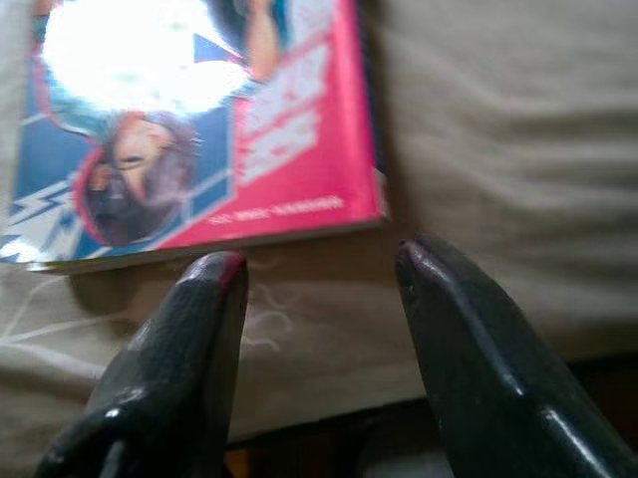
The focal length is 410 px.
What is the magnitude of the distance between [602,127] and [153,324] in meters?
0.14

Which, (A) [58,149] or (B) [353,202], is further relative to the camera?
(A) [58,149]

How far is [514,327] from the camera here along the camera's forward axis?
6.2 centimetres

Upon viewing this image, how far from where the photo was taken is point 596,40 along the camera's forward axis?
0.13 metres

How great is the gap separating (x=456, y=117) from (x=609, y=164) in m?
0.05

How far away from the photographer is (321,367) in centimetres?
15.7

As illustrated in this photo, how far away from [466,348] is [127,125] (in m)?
0.16

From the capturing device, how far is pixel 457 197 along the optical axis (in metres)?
0.14

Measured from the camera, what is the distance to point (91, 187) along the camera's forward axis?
0.546ft

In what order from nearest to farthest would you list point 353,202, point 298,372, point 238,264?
point 238,264 < point 353,202 < point 298,372

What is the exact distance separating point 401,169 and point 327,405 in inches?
3.89

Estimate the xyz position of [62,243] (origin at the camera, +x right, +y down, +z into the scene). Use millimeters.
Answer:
(-103, 3, 162)

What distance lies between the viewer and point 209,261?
91 mm

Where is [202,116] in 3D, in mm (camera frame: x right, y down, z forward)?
(-45, -49, 160)

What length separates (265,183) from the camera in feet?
0.48

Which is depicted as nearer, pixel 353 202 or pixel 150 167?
pixel 353 202

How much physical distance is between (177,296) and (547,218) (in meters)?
0.12

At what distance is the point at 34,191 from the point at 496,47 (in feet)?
0.64

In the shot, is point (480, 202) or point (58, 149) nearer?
point (480, 202)

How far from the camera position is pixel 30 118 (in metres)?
0.18

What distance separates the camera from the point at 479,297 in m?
0.07

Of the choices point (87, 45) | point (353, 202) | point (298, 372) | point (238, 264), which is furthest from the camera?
point (87, 45)

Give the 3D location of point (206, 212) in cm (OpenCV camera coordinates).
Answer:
(-4.1, -0.9, 15.0)
